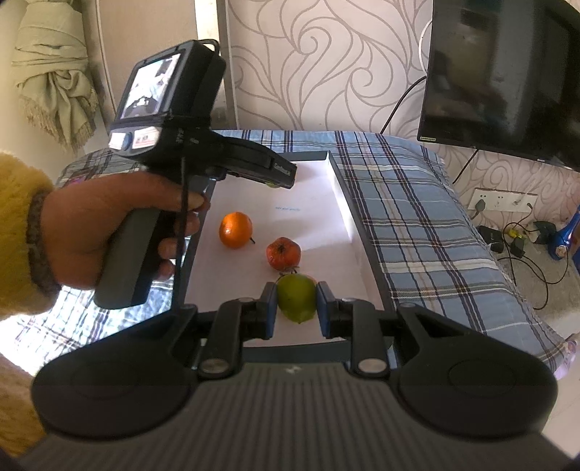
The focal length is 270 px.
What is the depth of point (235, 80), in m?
0.588
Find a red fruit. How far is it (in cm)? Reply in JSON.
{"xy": [283, 253], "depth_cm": 25.1}
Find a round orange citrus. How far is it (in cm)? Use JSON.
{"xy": [235, 229], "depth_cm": 28.1}
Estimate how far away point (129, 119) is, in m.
0.151
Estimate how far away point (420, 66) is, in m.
0.528
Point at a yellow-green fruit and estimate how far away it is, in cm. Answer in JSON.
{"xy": [296, 297], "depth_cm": 12.8}
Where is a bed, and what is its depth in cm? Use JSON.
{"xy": [416, 224], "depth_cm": 33.2}
